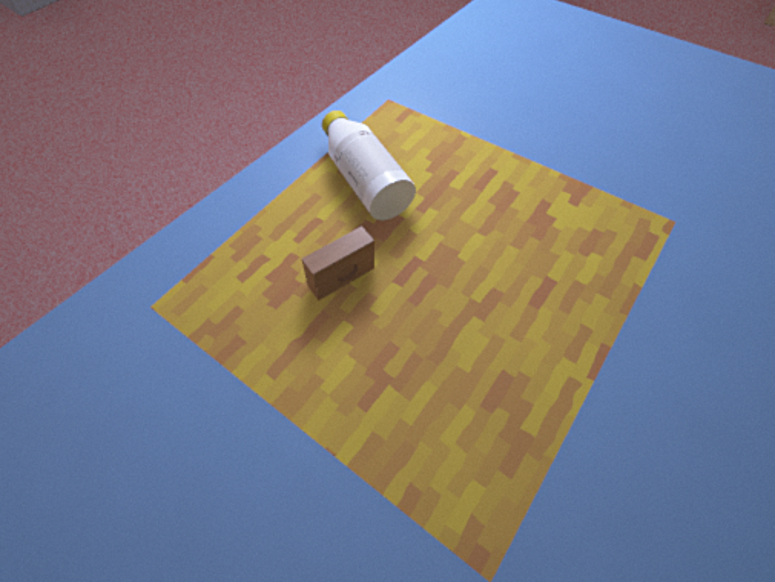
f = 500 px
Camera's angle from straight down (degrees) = 33
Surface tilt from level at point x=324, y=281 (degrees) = 90
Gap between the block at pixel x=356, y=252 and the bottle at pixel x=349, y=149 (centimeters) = 4
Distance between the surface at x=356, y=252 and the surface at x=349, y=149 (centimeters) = 13
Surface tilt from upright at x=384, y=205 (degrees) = 0
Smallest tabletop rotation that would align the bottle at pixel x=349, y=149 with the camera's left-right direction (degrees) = 61
